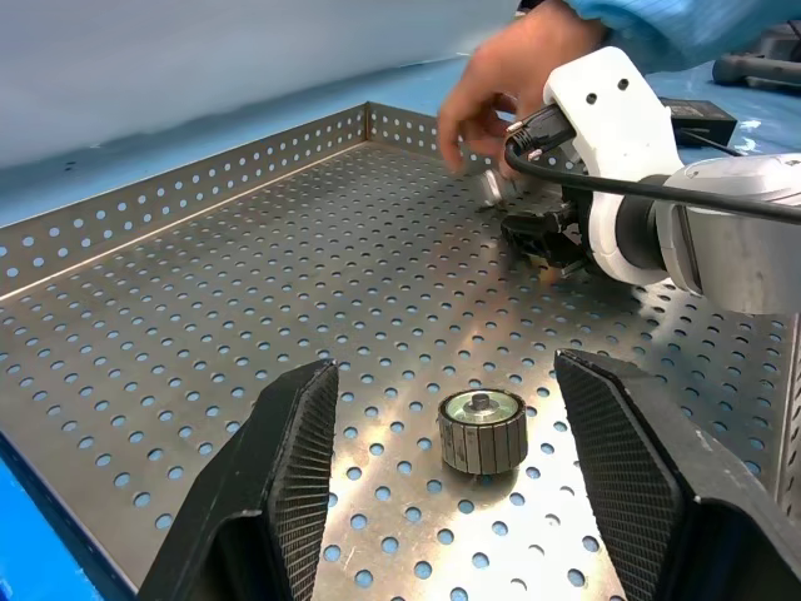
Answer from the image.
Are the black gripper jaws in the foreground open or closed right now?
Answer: They're open, with a clear gap between them.
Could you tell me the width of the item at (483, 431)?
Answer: 3.5cm
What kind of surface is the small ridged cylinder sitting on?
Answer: It's on a shiny metal tray with lots of round holes punched in it.
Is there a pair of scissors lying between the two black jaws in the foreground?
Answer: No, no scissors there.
